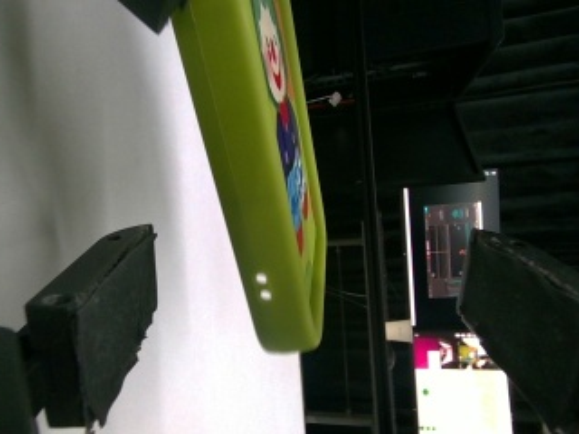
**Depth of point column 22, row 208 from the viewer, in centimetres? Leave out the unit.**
11

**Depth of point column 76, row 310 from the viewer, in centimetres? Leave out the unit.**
6

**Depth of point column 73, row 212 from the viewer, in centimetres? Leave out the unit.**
14

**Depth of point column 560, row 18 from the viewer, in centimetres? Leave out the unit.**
133

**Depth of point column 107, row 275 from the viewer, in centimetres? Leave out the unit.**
7

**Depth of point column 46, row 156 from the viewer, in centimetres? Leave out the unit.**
13

